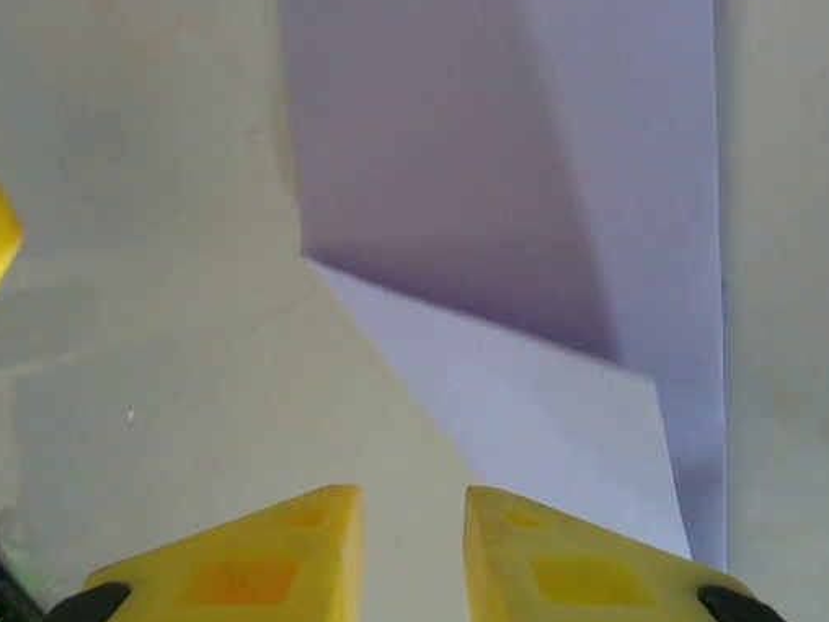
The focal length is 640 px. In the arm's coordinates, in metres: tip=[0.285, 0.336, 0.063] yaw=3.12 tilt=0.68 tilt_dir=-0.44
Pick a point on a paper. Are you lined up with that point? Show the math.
Paper: pixel (500, 57)
Where the gripper would land, going straight down: (554, 411)
Offset right in the image ≈ -0.015 m
Offset up in the image ≈ 0.071 m
Image right, in the arm's axes = (cos(yaw), sin(yaw)) = (cos(3.12), sin(3.12)) = (-1.000, 0.022)
Image up, in the arm's axes = (-sin(yaw), cos(yaw)) = (-0.022, -1.000)
Move = offset right * image right + offset up * image up = -0.015 * (-1.000, 0.022) + 0.071 * (-0.022, -1.000) = (0.013, -0.071) m
Goal = tip + move = (0.285, 0.336) + (0.013, -0.071) = (0.298, 0.265) m
Length of the move = sqrt(0.013^2 + (-0.071)^2) = 0.072 m
Lined up (within 0.02 m)? 0.072 >= 0.02, so no
